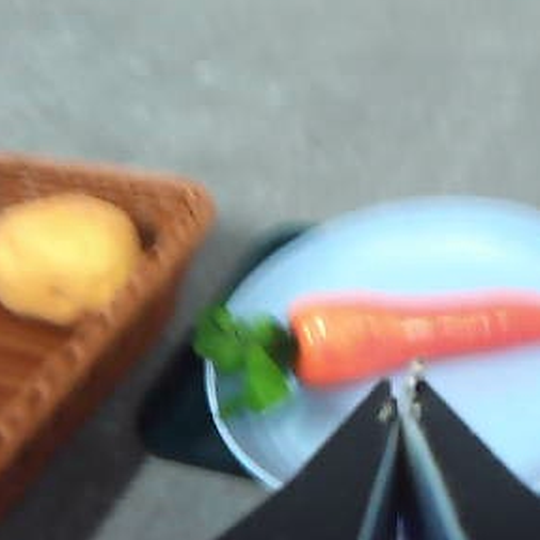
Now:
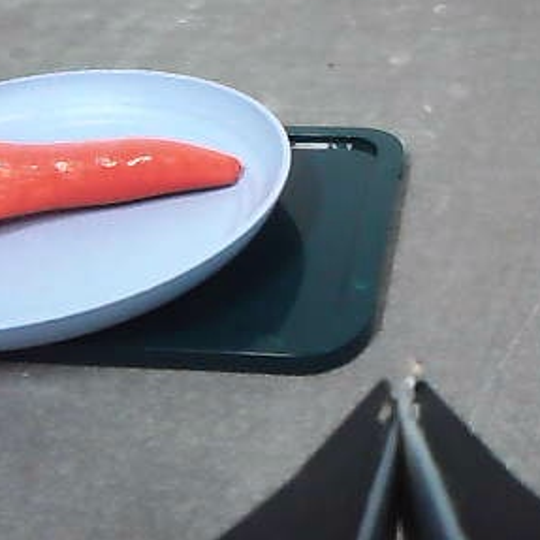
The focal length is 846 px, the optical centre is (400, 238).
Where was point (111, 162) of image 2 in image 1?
[479, 316]
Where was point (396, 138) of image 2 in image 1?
out of view
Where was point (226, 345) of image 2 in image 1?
out of view
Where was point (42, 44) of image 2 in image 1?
[379, 140]
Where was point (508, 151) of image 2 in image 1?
out of view
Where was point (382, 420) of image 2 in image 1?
on the gripper
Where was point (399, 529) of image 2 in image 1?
on the gripper
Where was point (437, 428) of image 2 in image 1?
on the gripper
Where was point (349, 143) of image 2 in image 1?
out of view
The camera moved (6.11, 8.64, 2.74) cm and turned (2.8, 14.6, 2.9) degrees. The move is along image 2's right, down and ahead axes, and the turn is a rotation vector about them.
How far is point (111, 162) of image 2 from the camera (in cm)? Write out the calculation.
Same point in image 1: (479, 316)
Lens distortion: small
With the camera's turn undone = (479, 316) rotated by (-2.8, -14.6, -2.9) degrees = (267, 360)
Shift in y = 360 - 162 = 198 px
Pixels from centre = 360 - 238 = 122 px
Depth = (focal length * move down - pixels from centre * move ahead) / shift = (846 * 8.64 - 122 * 2.74) / 198 = (7309.44 - 334.28) / 198 = 6975.16 / 198 = 35.2 cm
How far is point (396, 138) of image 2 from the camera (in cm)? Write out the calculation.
Same point in image 1: out of view, so can't triangulate
Depth: about 41.1 cm
